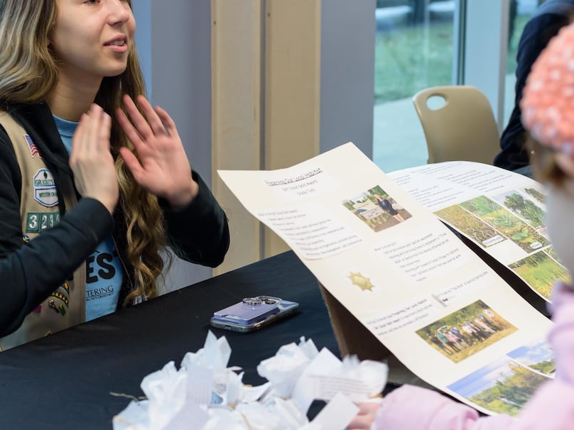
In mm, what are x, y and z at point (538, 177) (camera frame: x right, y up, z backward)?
(206, 31, -822)

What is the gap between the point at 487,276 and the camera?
1.52 meters

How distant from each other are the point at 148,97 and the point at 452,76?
2.37 meters

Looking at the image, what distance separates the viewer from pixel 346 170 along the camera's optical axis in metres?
1.56

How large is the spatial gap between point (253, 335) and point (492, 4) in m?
3.59

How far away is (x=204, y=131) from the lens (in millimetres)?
3137

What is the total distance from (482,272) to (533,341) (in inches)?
6.5

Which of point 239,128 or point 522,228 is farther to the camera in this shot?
point 239,128

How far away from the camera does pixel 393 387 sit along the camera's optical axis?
4.18ft

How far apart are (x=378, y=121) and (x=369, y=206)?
9.82 feet

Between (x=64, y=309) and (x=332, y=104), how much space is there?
2.08 meters

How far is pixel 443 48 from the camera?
481 centimetres

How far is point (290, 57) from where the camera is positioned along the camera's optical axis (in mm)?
3138

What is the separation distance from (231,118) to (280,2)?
0.39 metres

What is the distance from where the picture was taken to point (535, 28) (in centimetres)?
321

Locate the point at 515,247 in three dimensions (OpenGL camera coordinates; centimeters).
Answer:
(37, -5, -160)

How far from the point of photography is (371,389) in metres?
1.16

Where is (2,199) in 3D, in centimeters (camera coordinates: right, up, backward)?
(-46, 2, -163)

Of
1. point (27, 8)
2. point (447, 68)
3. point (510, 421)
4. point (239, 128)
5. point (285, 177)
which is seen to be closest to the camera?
point (510, 421)

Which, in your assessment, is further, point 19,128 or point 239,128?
point 239,128

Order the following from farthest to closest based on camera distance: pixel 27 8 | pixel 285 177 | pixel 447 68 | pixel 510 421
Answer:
pixel 447 68 → pixel 27 8 → pixel 285 177 → pixel 510 421

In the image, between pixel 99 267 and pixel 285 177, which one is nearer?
pixel 285 177

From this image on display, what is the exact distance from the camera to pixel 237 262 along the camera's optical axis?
3.21 m
